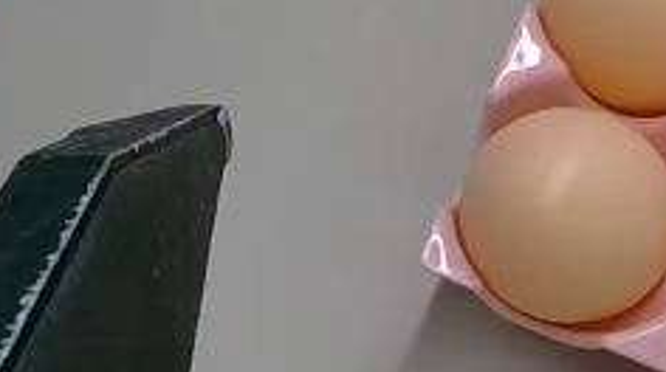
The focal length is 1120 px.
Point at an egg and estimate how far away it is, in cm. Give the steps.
Position in the image: (571, 198)
Edge pixels: (531, 316), (606, 116)
Size in pixels = √((606 - 531)² + (316 - 116)²) = 214 px
Real size ≈ 3.8 cm
Depth = focal length · real size / size in pixels = 1120 · 3.8 / 214 = 19.9 cm
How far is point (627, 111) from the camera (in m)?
0.222
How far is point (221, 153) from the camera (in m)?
0.102
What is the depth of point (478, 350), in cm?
21.5
